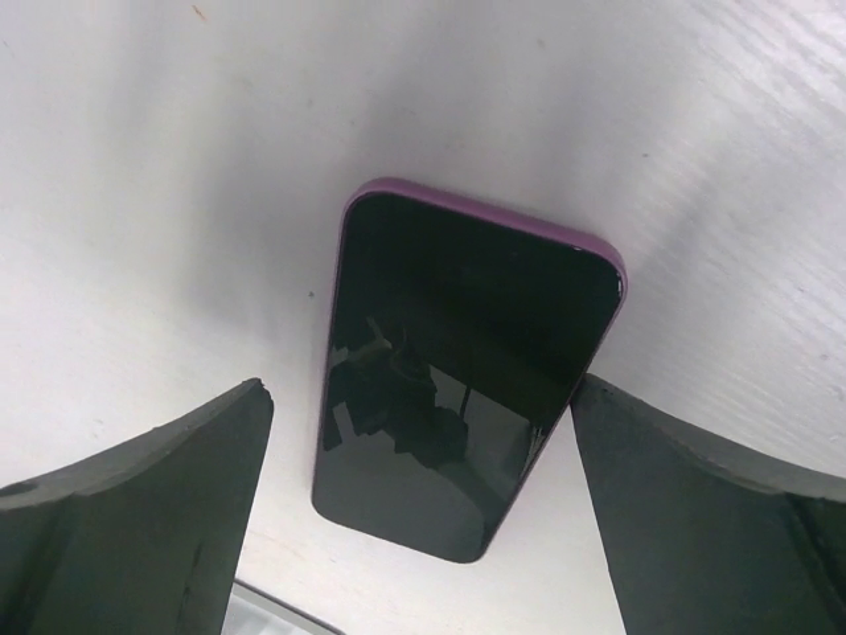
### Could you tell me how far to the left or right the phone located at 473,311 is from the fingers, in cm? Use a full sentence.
The arm's lateral step to align the jaws with the phone located at 473,311 is 1.5 centimeters right.

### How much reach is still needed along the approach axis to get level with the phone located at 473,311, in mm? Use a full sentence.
The approach depth from the fingertips to the phone located at 473,311 is about 9 millimeters.

